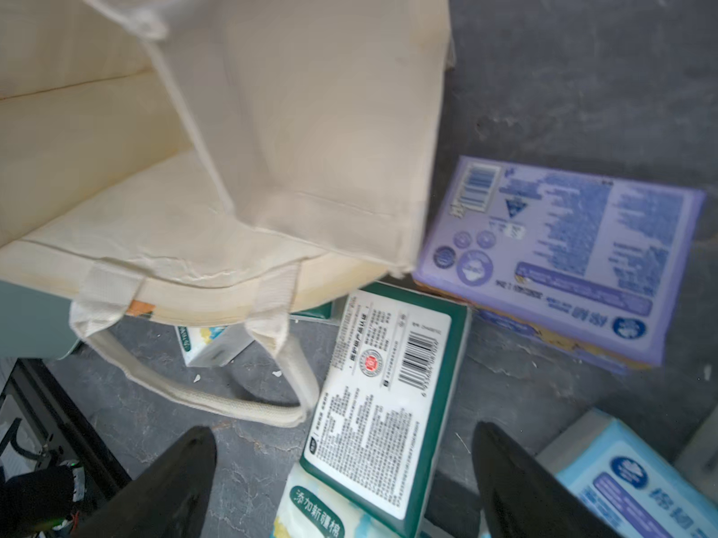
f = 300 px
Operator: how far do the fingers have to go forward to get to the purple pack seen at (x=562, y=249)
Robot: 104 millimeters
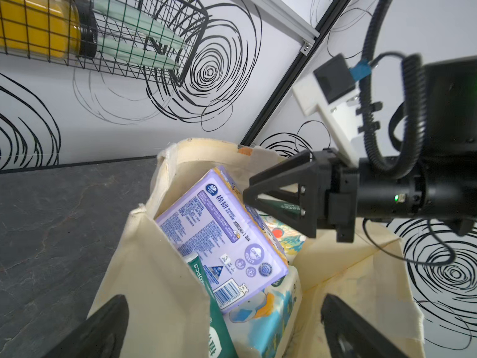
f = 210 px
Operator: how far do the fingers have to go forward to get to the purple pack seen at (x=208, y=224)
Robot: 128 millimeters
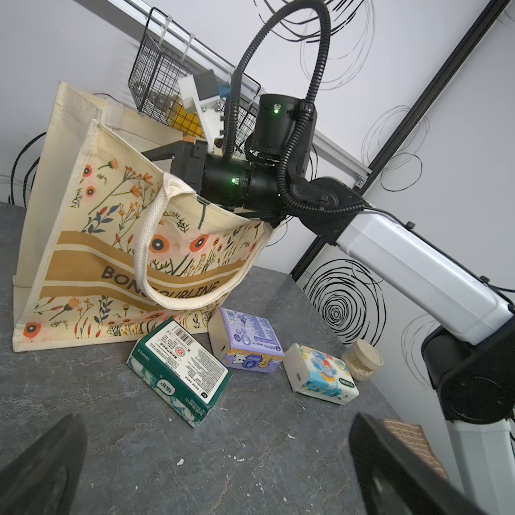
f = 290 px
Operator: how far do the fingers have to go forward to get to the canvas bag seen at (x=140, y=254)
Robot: 221 millimeters
